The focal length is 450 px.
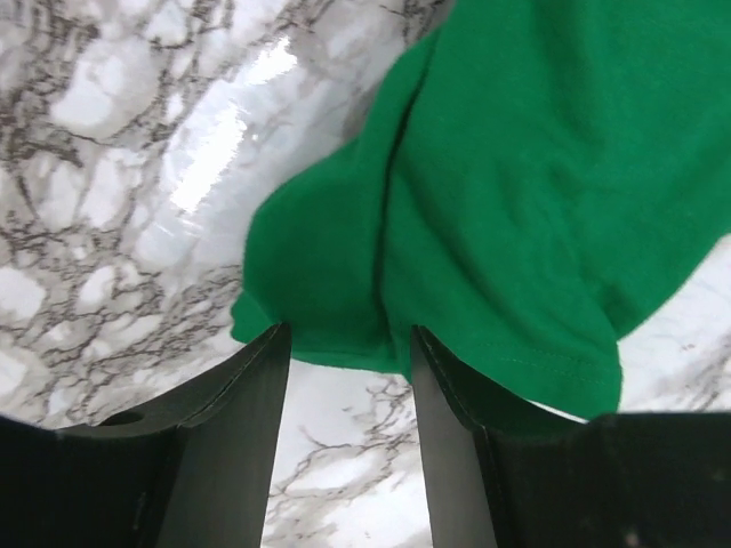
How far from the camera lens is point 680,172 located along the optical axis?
0.493 feet

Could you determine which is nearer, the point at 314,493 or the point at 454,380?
the point at 454,380

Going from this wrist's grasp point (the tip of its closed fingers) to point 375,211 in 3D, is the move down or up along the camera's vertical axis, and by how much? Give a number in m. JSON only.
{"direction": "up", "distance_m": 0.041}

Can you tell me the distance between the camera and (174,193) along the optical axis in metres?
0.159

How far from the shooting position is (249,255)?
0.508 feet

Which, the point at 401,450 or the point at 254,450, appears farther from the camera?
the point at 401,450

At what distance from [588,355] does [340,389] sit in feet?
0.347

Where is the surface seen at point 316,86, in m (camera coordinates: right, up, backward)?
(-0.017, 0.064, -0.146)

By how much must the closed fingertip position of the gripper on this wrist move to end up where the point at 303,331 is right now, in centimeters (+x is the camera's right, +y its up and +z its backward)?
(-1.8, -0.1, -1.7)

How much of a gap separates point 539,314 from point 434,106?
0.082m

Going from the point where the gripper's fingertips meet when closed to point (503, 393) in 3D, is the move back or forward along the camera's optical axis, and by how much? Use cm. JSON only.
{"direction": "back", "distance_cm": 6.0}

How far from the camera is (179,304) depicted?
0.180 meters

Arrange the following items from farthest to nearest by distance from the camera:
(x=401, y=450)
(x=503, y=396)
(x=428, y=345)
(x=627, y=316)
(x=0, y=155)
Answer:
1. (x=401, y=450)
2. (x=627, y=316)
3. (x=0, y=155)
4. (x=428, y=345)
5. (x=503, y=396)

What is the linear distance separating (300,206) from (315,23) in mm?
57

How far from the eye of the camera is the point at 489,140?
0.135m

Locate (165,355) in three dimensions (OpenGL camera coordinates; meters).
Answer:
(-0.087, -0.033, -0.191)

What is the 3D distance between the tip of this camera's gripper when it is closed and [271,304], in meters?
0.033

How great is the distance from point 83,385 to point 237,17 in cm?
16.4

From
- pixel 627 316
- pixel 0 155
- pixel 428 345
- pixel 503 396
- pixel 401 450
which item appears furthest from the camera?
pixel 401 450

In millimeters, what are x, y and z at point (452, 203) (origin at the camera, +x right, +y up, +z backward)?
(27, 24, -142)

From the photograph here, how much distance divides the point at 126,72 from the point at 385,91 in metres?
0.082

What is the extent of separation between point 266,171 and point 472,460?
125mm

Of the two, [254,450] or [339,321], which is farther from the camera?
[339,321]

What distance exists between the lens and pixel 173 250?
169mm

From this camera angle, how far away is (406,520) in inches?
10.07

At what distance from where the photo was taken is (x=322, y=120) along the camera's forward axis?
0.152 m

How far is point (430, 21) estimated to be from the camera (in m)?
0.140
